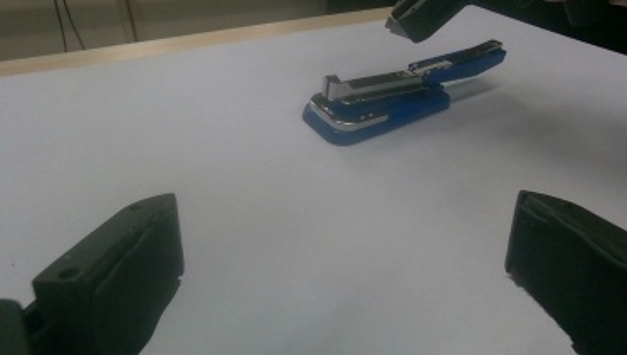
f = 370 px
(1) Which is farther away in this picture, pixel (362, 350) or pixel (68, 17)?
Solution: pixel (68, 17)
(2) Pixel (0, 90) or pixel (269, 302): which one is nearer the camera?
Solution: pixel (269, 302)
(3) Where along the depth axis is pixel (0, 12), counting from the camera? [cm] Number only.
Solution: 106.3
(4) I need to know which of pixel (456, 291) and pixel (486, 130) is farther from the camera.
Solution: pixel (486, 130)
(5) From pixel (68, 17), how far is pixel (486, 130)? [cm] Number only.
Solution: 135.2
(6) I'm wondering how far pixel (362, 350) is from pixel (0, 90). [cm] Number only.
Solution: 35.0
